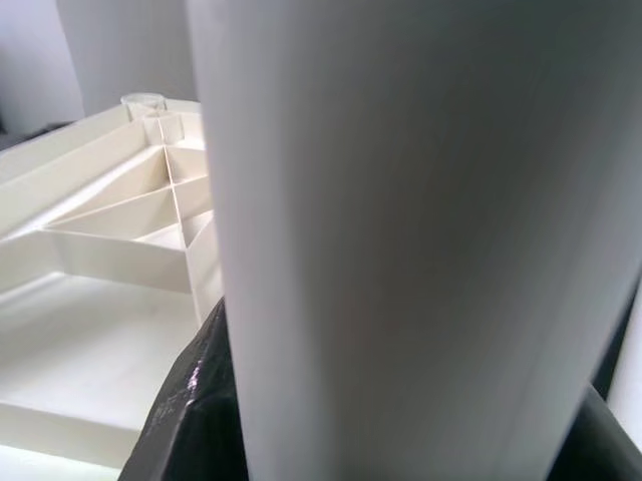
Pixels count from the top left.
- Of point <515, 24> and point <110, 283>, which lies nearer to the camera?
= point <515, 24>
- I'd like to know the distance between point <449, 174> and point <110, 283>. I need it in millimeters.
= 306
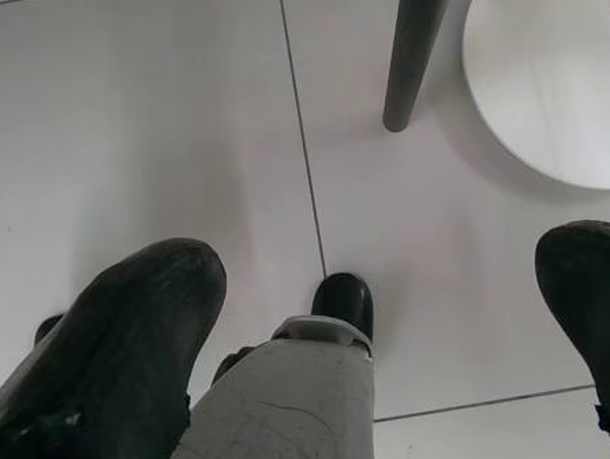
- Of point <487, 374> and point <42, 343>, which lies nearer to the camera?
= point <42, 343>
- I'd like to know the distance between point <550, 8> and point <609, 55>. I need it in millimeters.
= 84
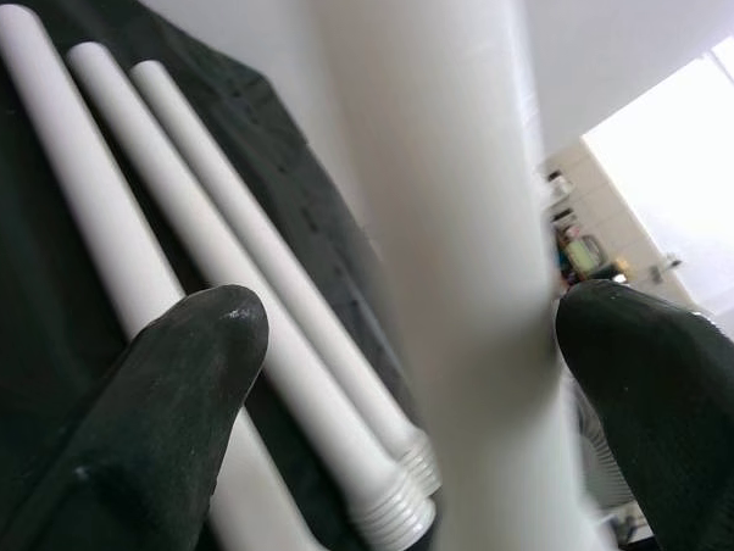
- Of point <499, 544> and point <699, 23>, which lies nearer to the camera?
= point <499, 544>
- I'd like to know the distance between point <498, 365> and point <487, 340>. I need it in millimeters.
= 6
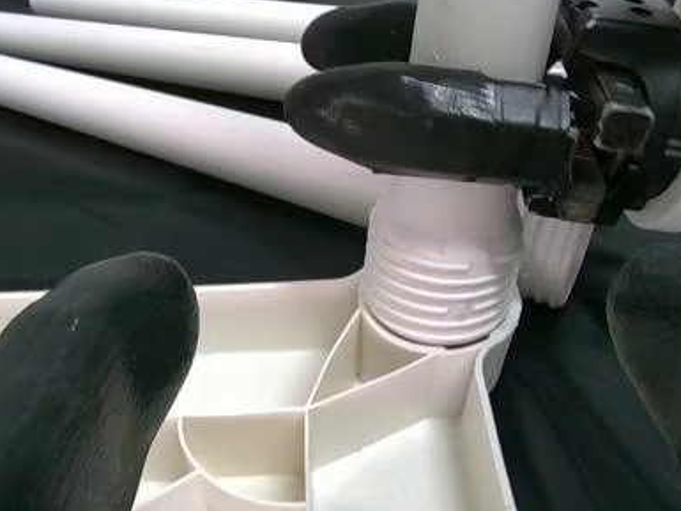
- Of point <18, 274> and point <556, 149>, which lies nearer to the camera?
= point <556, 149>
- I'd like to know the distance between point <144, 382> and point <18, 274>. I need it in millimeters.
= 240
